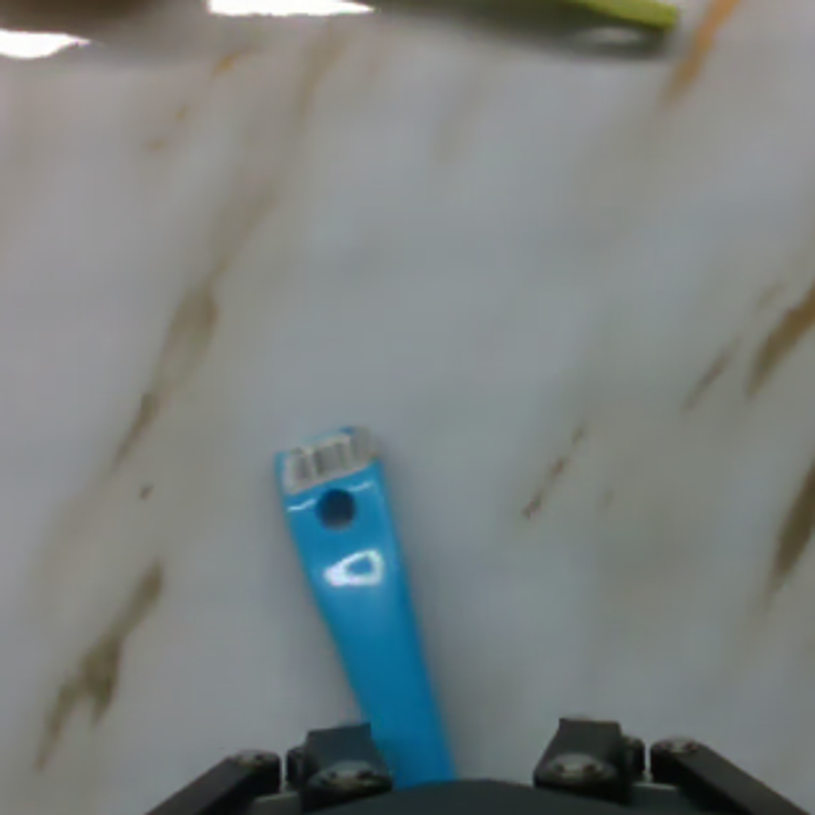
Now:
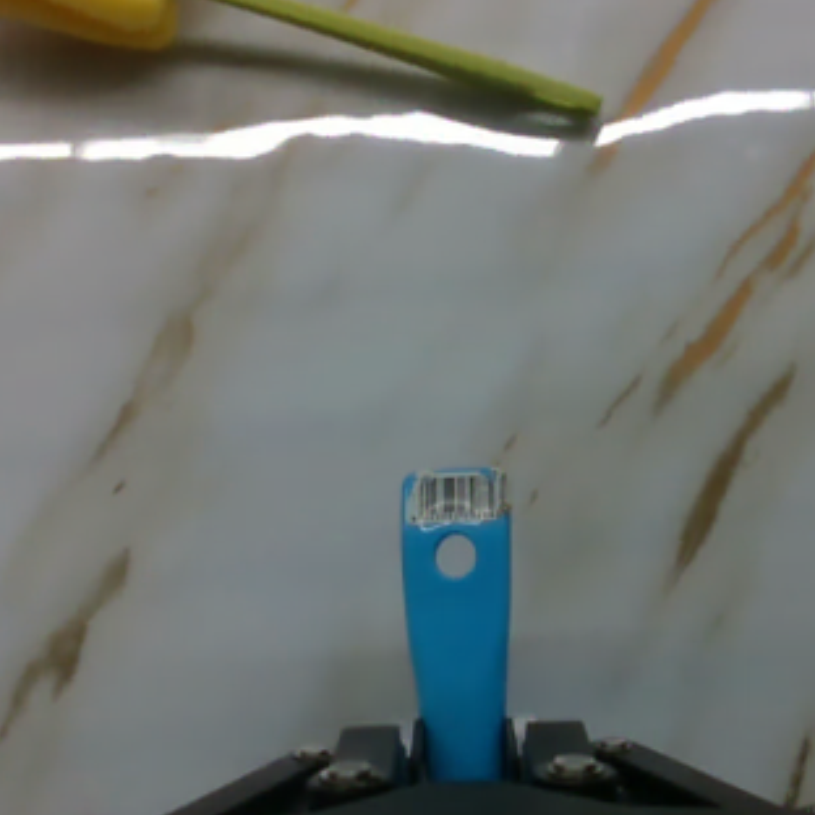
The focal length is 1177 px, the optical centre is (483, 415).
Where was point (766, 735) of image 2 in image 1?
out of view
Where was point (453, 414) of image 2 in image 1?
[512, 400]
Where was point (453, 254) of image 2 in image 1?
[508, 209]
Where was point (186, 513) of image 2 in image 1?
[215, 522]
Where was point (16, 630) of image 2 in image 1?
[38, 657]
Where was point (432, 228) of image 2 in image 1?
[483, 178]
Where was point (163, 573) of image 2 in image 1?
[193, 590]
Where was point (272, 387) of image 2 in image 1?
[305, 375]
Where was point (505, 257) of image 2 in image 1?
[569, 210]
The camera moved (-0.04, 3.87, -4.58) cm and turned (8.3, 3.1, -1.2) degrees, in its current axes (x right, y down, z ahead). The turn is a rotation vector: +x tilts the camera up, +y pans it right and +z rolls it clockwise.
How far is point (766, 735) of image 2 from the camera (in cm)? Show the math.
Match in image 1: out of view, so can't triangulate
Depth by eye: about 31.3 cm
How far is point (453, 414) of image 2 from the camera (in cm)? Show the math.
Match in image 1: (512, 400)
Lens distortion: small
Without the rotation = (512, 400) rotated by (-8.3, -3.1, 1.2) degrees = (447, 571)
Disparity in y = 571 - 414 = 157 px
Pixels from centre = 571 - 415 = 156 px
Depth = (focal length * move down - pixels from centre * move ahead) / disparity = (1177 * 3.87 - 156 * (-4.58)) / 157 = (4554.99 - (-714.48)) / 157 = 5269.47 / 157 = 33.6 cm
